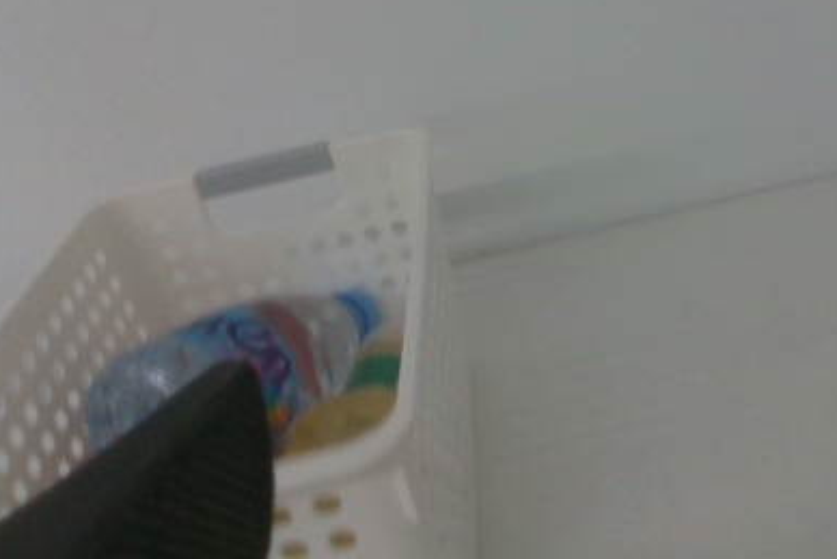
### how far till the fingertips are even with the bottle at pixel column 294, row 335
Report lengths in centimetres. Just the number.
27

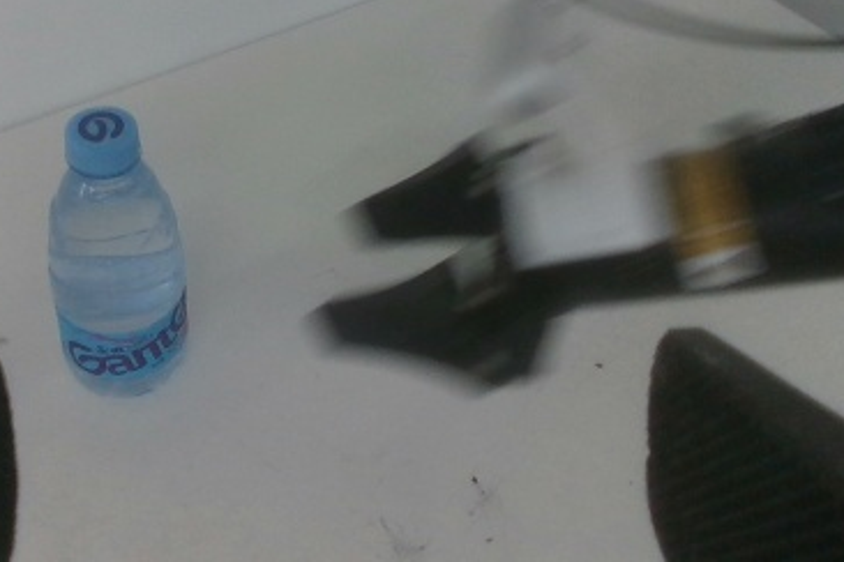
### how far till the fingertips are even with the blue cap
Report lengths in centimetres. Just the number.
33

